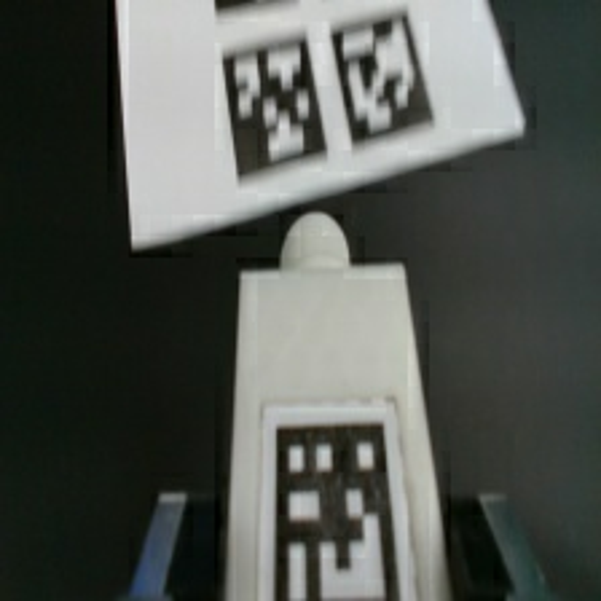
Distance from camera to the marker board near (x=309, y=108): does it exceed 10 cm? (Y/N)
Y
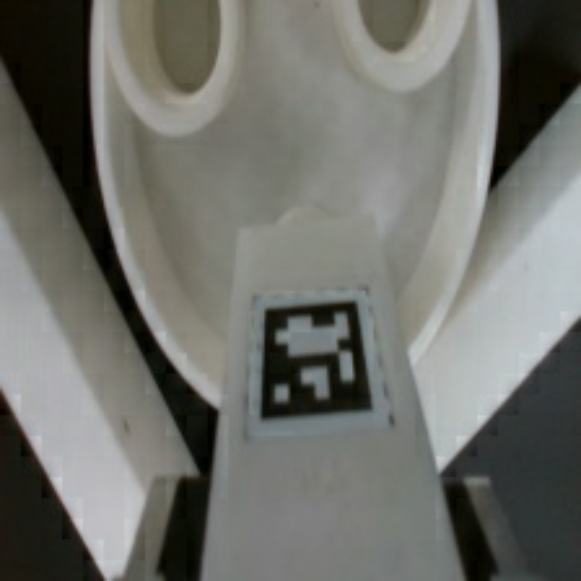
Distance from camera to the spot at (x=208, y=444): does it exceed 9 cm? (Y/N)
Y
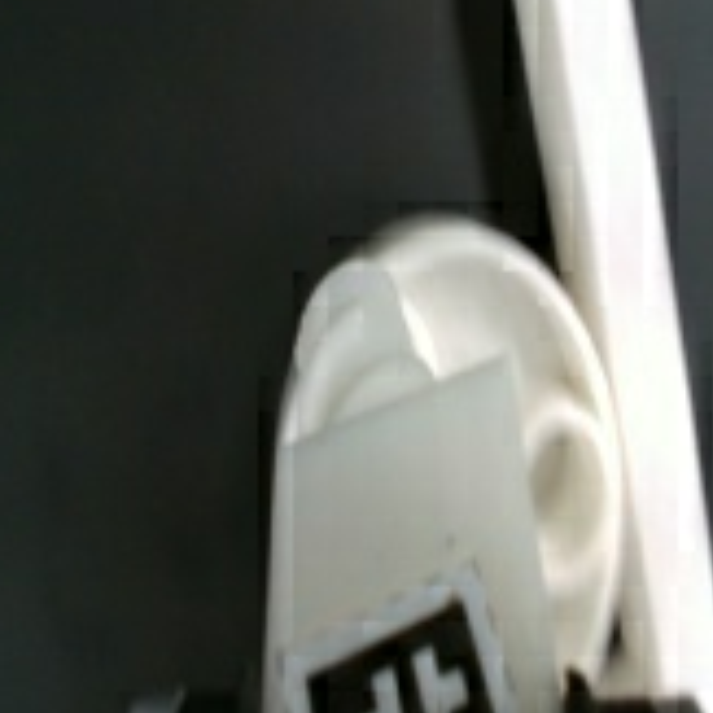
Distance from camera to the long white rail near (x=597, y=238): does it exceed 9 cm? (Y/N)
Y
